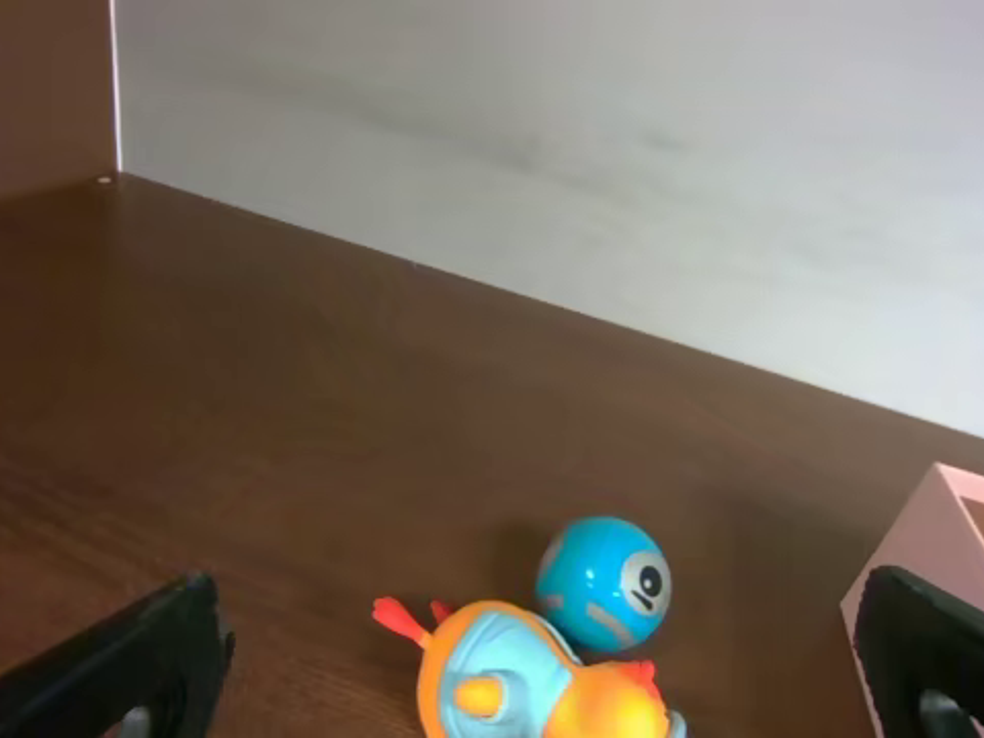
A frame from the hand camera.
Right or left: which way to slide the gripper toward the blue ball?
Answer:
right
Right or left: which way to slide the gripper toward the orange-and-blue duck toy?
Answer:
left
Advance the TCP 12 cm along its approach direction: would it remain short of the orange-and-blue duck toy? (yes/no)
Answer:
no
